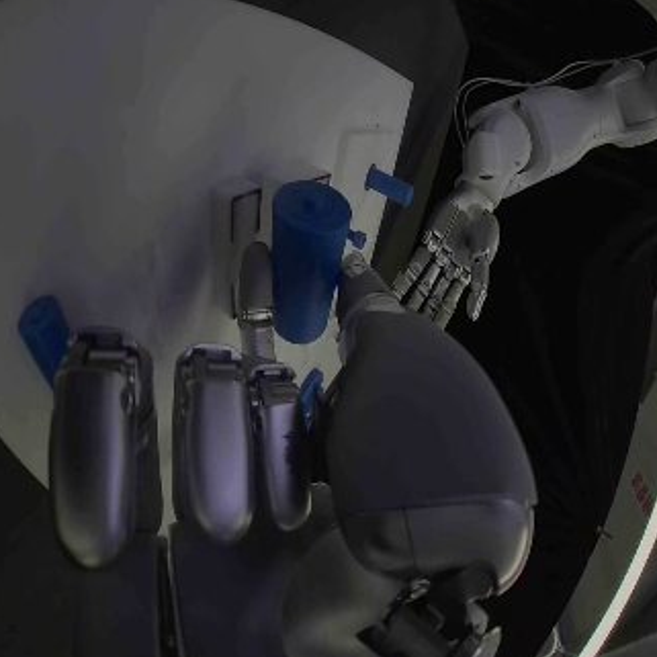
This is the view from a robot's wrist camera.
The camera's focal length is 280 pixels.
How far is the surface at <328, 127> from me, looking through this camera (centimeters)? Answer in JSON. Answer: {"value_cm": 16.6}
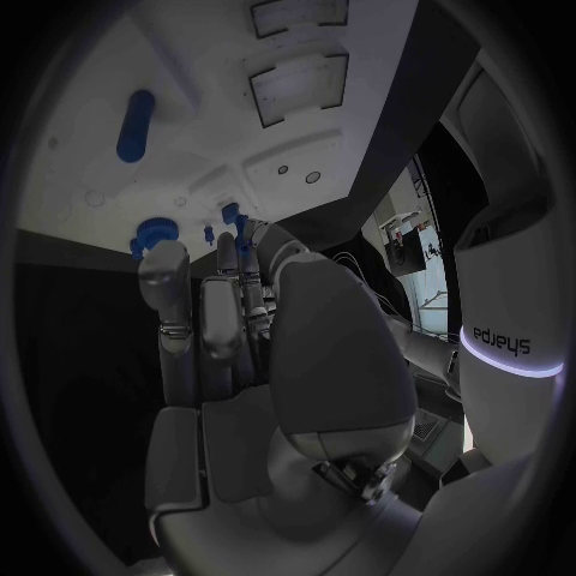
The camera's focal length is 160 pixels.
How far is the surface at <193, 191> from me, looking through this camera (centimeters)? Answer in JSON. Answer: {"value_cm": 15.5}
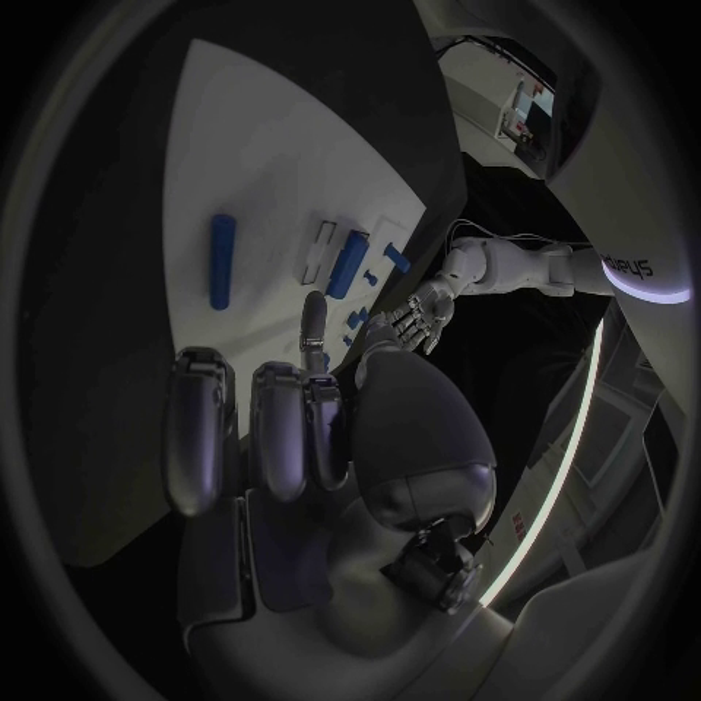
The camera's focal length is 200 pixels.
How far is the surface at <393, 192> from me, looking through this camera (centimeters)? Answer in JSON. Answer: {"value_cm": 21.9}
